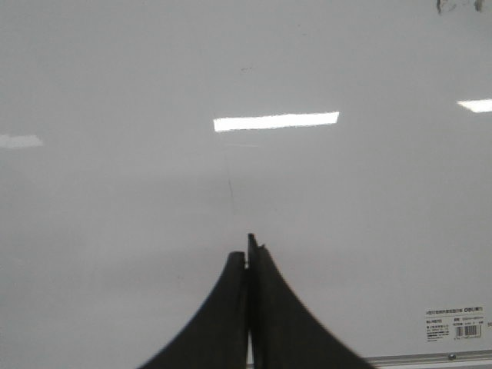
Relative to the jaws and in their own frame, the whiteboard @ (116, 93) is 108 millimeters to the left, 25 millimeters up and 215 millimeters forward.
Aligning the claw with the small printed label @ (455, 323) in the end effector's frame takes 177 millimeters to the right and 162 millimeters down.
Measured against the claw, the faint thin grey stroke @ (228, 191) lies left.
Moving straight along its axis, the tool tip reaches the level of the faint thin grey stroke @ (228, 191) after 190 millimeters.
The approach-axis offset between the TCP and the small printed label @ (455, 323) is 165 millimeters.
